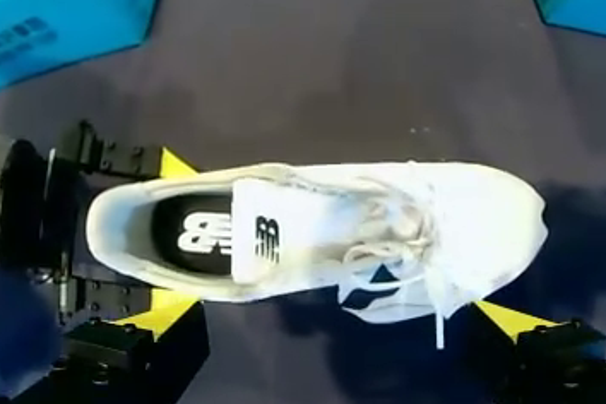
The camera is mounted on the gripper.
Input: If someone named the wrong side of the black insole for the shoe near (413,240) from the camera's view, which side would the error say: left or right?
Output: left
Input: From which side of the photo should a sideways-moving cover start so that the black insole stays visible longer than the shoe, right or left?
Output: right
